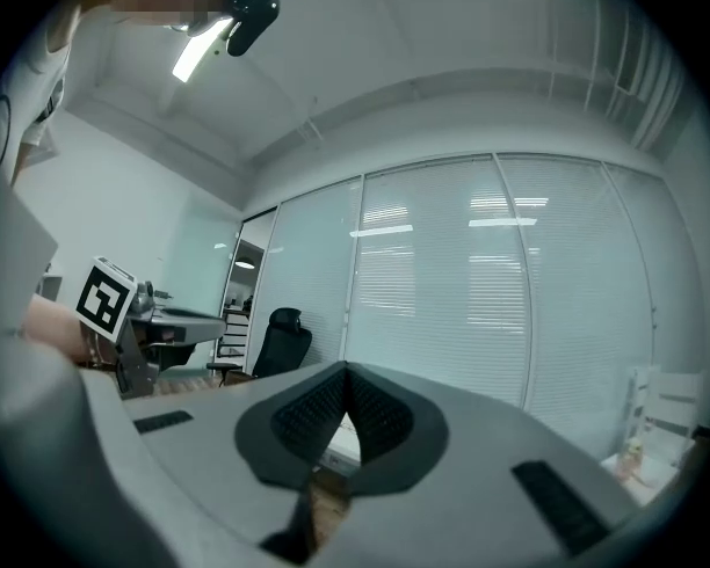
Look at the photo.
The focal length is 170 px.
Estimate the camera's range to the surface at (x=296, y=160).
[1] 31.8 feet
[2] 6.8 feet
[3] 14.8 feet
[2] 6.8 feet
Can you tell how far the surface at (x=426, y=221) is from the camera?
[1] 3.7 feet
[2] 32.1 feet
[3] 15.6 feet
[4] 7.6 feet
[1] 3.7 feet
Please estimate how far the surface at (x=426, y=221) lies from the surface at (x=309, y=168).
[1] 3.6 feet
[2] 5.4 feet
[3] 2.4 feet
[2] 5.4 feet
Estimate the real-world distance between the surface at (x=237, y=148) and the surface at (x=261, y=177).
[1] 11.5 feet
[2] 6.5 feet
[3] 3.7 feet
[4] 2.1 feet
[4] 2.1 feet
